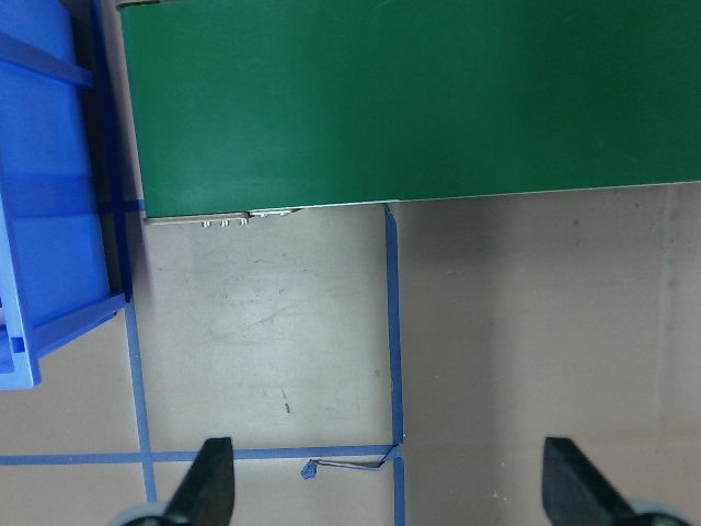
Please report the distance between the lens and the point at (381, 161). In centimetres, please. 36.7 cm
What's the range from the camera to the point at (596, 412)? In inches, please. 18.4 in
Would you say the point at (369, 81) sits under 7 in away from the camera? No
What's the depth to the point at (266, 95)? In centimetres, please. 36.2 cm
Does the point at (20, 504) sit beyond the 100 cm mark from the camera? No
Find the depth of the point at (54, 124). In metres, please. 0.385 m
